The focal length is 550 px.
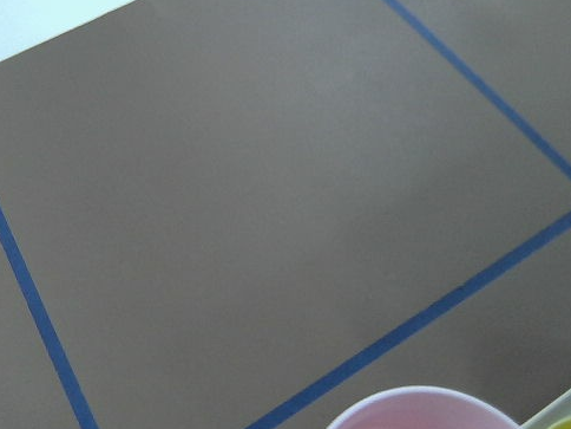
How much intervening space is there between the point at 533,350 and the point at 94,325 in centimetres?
30.3

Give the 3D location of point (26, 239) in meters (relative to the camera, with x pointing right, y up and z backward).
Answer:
(-0.199, -0.019, -0.414)

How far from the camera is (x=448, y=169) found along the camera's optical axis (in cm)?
44.5

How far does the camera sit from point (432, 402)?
0.205 m

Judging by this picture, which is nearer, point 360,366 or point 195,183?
point 360,366

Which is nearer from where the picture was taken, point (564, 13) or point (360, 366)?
point (360, 366)

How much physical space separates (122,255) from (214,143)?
0.121 meters

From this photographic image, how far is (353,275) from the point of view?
40.1 cm

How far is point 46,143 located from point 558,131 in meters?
0.426

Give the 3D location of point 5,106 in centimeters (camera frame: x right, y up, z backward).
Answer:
(-24.7, 9.5, -47.5)

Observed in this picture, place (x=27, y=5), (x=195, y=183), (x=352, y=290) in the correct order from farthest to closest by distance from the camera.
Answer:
(x=27, y=5)
(x=195, y=183)
(x=352, y=290)

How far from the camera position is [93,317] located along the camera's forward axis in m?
0.385

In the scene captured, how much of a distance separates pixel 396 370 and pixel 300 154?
0.185 metres

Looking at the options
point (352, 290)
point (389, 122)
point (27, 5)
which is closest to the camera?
point (352, 290)

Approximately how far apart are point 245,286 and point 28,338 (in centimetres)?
15.7

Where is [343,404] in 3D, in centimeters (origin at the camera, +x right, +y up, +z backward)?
(3.8, -12.4, -35.8)

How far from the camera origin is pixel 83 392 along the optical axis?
36.0 centimetres

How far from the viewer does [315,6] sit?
532mm

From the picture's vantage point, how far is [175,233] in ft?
1.366

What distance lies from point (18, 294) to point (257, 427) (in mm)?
199

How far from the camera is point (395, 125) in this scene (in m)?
0.465

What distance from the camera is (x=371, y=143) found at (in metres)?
0.457
